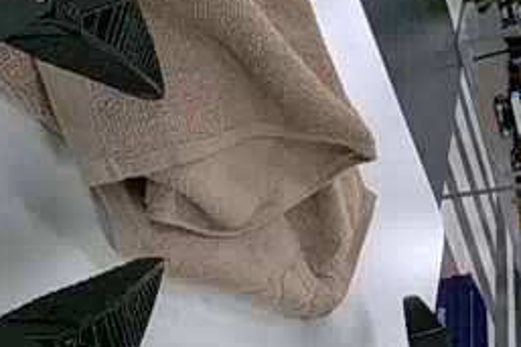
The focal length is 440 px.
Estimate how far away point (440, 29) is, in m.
5.596
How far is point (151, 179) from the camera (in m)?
0.217
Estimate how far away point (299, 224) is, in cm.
34.5
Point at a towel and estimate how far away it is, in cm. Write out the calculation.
Pixel: (221, 175)
Endpoints: (99, 209), (321, 38)
Span in the image = sqrt((321 - 99)**2 + (209 - 38)**2) = 280 px
Physical span ~ 16.2 cm
Depth = focal length * physical span / span in the image = 440 * 16.2 / 280 = 25.5 cm
